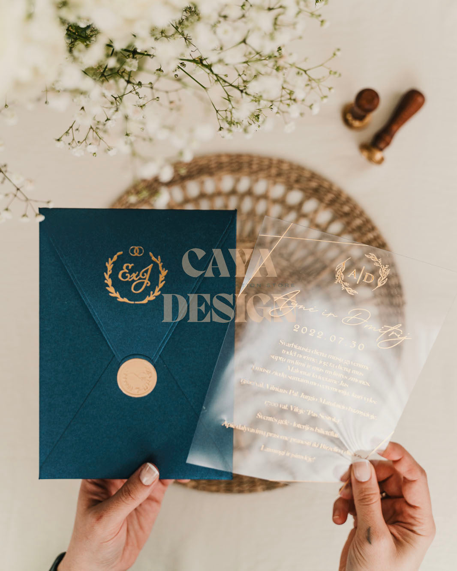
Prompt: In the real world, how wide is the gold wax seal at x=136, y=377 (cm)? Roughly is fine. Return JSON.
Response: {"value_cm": 3}

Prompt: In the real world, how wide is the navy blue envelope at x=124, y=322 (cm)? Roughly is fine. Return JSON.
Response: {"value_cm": 14}

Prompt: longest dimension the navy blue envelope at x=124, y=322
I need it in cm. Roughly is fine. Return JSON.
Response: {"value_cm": 21}

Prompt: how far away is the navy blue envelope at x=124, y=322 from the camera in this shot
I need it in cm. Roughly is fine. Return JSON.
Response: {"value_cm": 41}

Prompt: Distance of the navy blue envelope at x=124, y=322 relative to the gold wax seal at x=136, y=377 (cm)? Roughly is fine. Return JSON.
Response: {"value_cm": 4}

